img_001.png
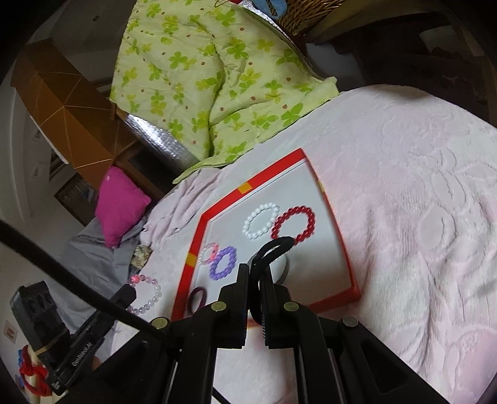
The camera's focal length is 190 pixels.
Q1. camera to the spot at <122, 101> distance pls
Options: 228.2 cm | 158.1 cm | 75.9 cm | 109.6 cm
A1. 75.9 cm

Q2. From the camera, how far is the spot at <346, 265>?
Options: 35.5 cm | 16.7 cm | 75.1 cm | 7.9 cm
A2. 16.7 cm

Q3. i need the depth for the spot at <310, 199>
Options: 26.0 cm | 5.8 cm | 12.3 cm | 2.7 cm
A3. 26.0 cm

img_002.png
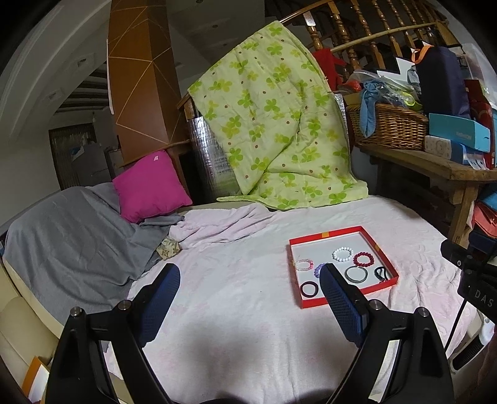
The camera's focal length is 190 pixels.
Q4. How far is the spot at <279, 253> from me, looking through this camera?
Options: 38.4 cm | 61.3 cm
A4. 61.3 cm

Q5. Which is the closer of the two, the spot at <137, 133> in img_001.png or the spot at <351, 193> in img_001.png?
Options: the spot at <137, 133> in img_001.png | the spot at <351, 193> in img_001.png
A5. the spot at <351, 193> in img_001.png

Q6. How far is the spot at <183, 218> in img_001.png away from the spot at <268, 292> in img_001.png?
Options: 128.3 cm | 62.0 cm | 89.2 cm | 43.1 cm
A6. 62.0 cm

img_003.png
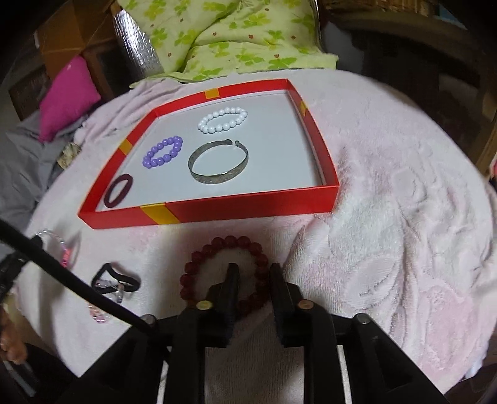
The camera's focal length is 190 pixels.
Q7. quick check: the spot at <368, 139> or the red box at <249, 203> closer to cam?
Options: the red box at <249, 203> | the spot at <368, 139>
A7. the red box at <249, 203>

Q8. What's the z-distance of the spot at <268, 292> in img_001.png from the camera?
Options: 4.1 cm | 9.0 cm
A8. 9.0 cm

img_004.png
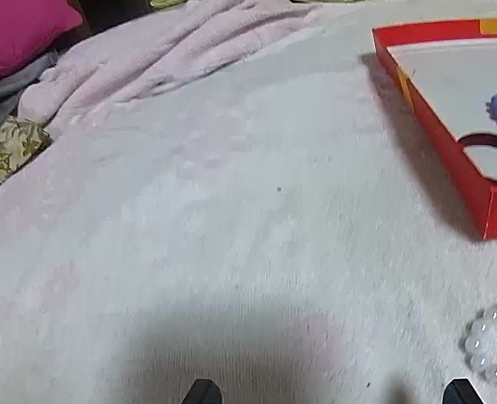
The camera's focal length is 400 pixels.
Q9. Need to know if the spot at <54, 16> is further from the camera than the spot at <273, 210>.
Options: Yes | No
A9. Yes

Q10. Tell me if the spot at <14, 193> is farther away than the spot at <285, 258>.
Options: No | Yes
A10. Yes

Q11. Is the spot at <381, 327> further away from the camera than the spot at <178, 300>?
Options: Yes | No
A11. No

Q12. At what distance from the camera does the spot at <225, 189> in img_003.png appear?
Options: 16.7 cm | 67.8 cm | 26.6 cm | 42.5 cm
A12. 16.7 cm

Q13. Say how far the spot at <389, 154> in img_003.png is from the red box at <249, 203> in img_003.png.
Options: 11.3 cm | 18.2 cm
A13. 18.2 cm

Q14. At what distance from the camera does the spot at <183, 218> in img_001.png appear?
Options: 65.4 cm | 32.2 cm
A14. 65.4 cm

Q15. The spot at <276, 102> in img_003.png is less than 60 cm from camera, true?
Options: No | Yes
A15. Yes

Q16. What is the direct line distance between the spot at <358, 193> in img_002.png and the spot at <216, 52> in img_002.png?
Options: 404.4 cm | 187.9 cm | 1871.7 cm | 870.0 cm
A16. 404.4 cm

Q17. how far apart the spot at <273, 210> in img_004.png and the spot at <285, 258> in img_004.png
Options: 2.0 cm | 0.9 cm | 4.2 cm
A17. 4.2 cm

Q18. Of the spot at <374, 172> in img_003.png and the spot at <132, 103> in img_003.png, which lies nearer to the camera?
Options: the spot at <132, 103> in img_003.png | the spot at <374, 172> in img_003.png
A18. the spot at <374, 172> in img_003.png

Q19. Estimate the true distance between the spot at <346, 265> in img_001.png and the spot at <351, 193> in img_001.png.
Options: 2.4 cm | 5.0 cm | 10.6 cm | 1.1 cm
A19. 10.6 cm

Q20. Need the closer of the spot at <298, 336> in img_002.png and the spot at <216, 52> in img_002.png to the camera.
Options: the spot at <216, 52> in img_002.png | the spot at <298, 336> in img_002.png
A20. the spot at <298, 336> in img_002.png

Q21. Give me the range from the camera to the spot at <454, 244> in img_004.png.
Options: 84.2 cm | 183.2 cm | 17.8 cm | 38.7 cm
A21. 17.8 cm

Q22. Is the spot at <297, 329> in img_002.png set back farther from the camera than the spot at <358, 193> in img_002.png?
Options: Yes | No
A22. No

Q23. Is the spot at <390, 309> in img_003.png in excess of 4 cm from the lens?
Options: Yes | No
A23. Yes

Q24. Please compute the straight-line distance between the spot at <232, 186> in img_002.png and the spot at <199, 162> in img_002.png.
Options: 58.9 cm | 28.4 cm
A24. 28.4 cm

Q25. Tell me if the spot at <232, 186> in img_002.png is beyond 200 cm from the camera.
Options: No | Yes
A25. No

